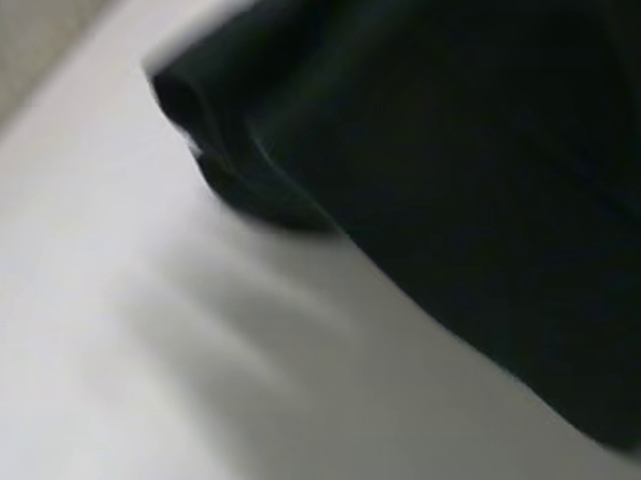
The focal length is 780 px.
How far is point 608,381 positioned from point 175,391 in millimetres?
141

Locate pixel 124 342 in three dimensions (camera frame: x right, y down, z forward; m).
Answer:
(-0.076, 0.040, 0.297)

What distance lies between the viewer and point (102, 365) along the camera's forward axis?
0.297 m

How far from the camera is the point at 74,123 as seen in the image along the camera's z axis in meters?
0.504

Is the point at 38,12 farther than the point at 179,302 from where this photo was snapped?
Yes

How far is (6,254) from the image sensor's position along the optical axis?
43.3 centimetres

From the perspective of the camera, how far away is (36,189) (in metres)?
0.470

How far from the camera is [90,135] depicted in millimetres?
467

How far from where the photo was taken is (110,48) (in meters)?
0.559

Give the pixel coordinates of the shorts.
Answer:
[520, 143]

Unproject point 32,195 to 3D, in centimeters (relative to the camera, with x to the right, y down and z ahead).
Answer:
(-17.9, -2.8, 46.8)

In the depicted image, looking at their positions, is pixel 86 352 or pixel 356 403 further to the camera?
pixel 86 352

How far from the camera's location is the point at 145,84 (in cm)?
46.1

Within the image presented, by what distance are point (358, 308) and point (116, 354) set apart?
114 mm

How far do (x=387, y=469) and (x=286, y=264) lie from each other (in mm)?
89

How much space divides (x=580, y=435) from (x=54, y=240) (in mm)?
305

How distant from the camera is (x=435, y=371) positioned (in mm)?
200

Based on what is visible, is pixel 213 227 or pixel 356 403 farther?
pixel 213 227
